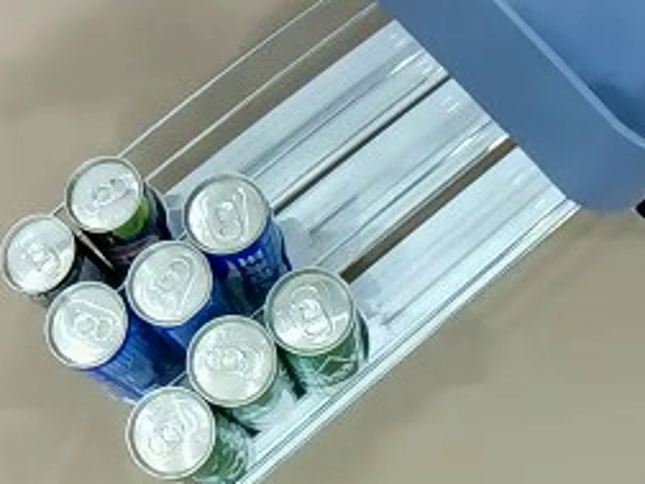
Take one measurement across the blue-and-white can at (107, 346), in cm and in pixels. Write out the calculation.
Real span ≈ 4.2 cm
Opposite edges: (83, 371), (134, 320)
Span in the image = √((134 - 83)² + (371 - 320)²) = 72 px
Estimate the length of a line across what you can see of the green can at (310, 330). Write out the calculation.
Real span ≈ 4.7 cm
Opposite edges: (281, 345), (356, 307)
Span in the image = √((356 - 281)² + (345 - 307)²) = 84 px
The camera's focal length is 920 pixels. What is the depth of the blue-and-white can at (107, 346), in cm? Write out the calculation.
Depth = focal length · real span / span in the image = 920 · 4.2 / 72 = 53.7 cm
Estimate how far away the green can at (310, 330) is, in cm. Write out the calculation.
Depth = focal length · real span / span in the image = 920 · 4.7 / 84 = 51.5 cm
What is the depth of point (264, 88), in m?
0.70
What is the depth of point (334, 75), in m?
0.70
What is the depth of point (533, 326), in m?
0.66
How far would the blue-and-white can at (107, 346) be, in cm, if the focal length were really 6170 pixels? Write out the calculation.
Depth = focal length · real span / span in the image = 6170 · 4.2 / 72 = 359.9 cm
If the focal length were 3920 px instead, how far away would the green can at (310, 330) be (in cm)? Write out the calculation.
Depth = focal length · real span / span in the image = 3920 · 4.7 / 84 = 219.3 cm
